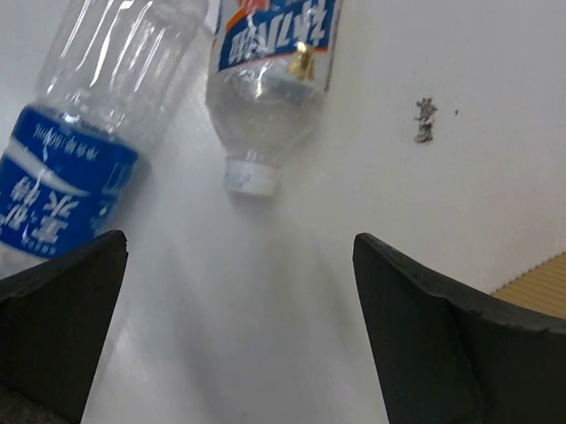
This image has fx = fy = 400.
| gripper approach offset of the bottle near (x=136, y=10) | 16.5 centimetres |
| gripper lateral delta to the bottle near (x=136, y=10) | Left: 6.9 centimetres |
